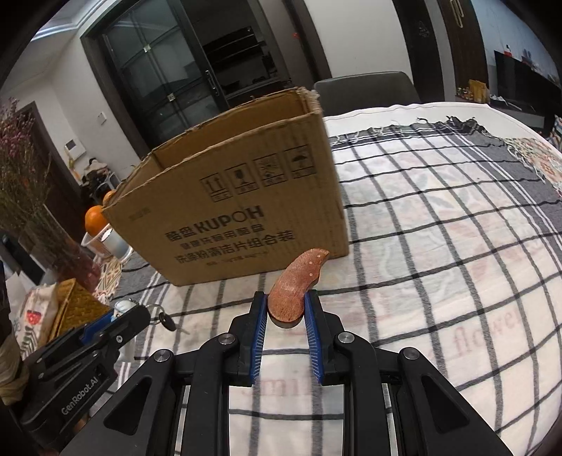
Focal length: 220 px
Out of the spot at pixel [283, 116] and the checked cloth located at [439, 246], which one is the farther away? Return JSON.
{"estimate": "spot at pixel [283, 116]"}

How far into the scene is the spot at pixel [316, 312], counting from the camera (centimeters)? Return JSON.
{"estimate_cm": 9.8}

Given the spot at pixel [466, 206] and the spot at pixel [117, 185], return the one closer to the camera. Return JSON.
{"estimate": "spot at pixel [466, 206]"}

